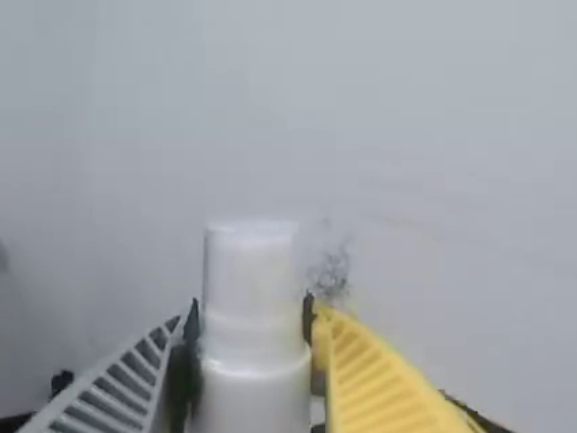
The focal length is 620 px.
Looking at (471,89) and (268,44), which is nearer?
(471,89)

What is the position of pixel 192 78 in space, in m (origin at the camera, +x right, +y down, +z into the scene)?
(-0.187, -0.269, 1.203)

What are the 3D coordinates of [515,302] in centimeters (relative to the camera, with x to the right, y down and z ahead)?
(25.2, 9.6, 69.9)

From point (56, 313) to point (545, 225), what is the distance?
1396mm

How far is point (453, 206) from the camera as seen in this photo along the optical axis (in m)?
0.759

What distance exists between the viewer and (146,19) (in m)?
1.327

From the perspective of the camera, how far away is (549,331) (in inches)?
26.46

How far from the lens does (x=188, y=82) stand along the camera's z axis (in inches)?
47.70

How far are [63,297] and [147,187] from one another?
1.797 feet

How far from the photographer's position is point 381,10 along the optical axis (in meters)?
0.846

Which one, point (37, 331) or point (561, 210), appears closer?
point (561, 210)

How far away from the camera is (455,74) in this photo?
0.758 meters

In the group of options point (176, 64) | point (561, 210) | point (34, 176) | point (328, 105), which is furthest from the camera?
point (34, 176)

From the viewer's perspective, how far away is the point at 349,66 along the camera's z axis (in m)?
0.892

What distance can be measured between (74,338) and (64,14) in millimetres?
847

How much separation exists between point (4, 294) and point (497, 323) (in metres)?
1.382

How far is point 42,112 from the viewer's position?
5.262ft

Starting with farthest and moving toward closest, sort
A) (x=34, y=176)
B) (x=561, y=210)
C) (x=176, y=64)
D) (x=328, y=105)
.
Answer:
1. (x=34, y=176)
2. (x=176, y=64)
3. (x=328, y=105)
4. (x=561, y=210)

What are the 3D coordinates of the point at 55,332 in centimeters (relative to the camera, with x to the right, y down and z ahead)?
(-64.2, 32.0, 170.6)

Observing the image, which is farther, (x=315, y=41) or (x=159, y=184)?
(x=159, y=184)

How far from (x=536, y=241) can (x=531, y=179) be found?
0.069 m

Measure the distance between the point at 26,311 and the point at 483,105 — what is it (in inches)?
54.86

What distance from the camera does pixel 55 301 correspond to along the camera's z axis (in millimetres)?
1692
